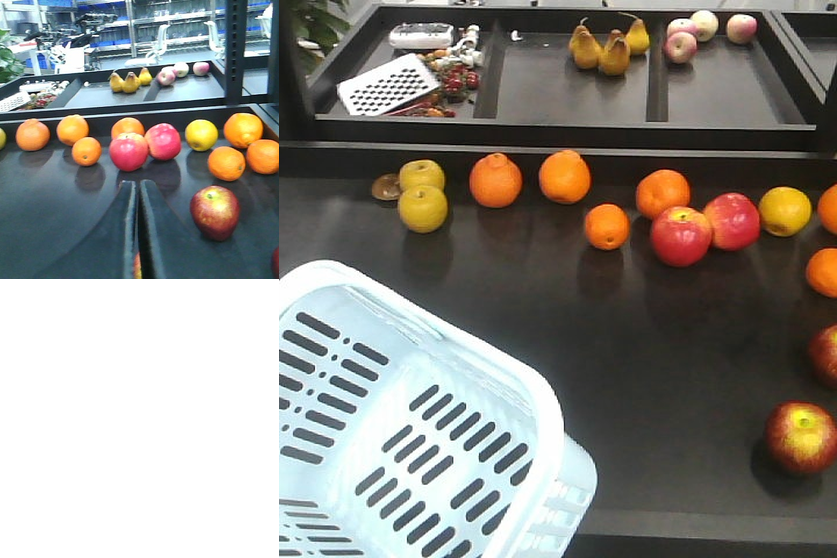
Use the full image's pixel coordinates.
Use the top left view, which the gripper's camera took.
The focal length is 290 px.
How far away does the surface at <107, 271> sit from the point where this was shot? In mm, please. Digits only.

62

Compute the norm of the vector from the surface at <107, 271> to the surface at <159, 105>. In mm, please. Digits only.

949

The surface at <159, 105> vs the surface at <40, 187>: is the first one farther from the camera? True or false?

True.

